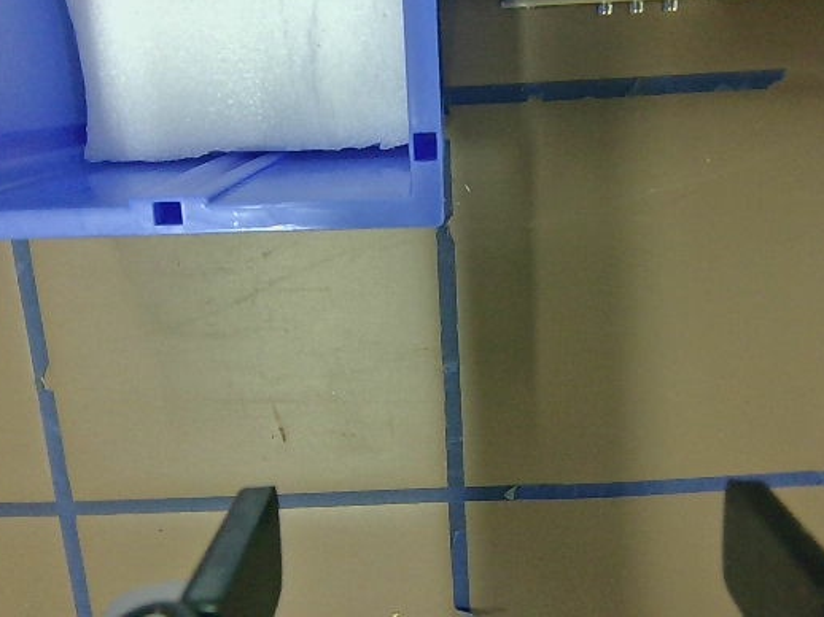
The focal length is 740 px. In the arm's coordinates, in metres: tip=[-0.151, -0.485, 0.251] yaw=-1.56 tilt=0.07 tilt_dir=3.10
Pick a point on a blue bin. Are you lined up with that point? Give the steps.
Blue bin: at (8, 172)
Spot straight below the gripper: (465, 258)
Error right in the picture ≈ -0.198 m
Error up in the picture ≈ 0.061 m
Picture right, in the arm's axes = (cos(yaw), sin(yaw)) = (cos(-1.56), sin(-1.56)) = (0.011, -1.000)
Picture up, in the arm's axes = (-sin(yaw), cos(yaw)) = (1.000, 0.011)
Move = error right · picture right + error up · picture up = -0.198 · (0.011, -1.000) + 0.061 · (1.000, 0.011) = (0.059, 0.199) m
New position = tip + move = (-0.151, -0.485) + (0.059, 0.199) = (-0.092, -0.286) m
Length of the move = √(0.059² + 0.199²) = 0.208 m
Lined up (within 0.02 m)? 0.208 ≥ 0.02, so no
